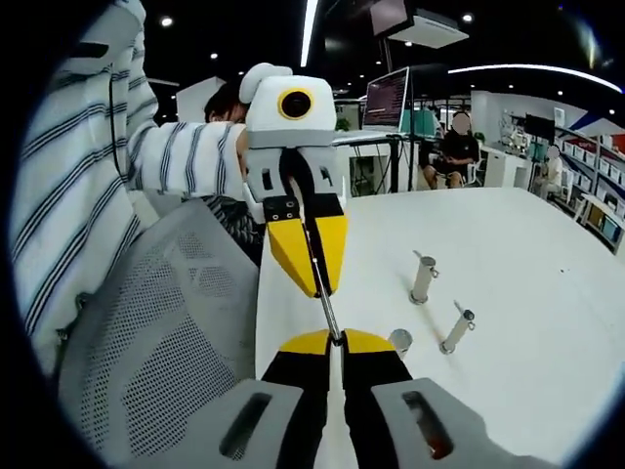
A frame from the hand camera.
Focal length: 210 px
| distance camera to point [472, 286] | 252mm |
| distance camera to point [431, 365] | 168mm |
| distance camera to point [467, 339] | 183mm |
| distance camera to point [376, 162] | 2237mm |
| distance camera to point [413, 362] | 176mm |
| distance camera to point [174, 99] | 2686mm |
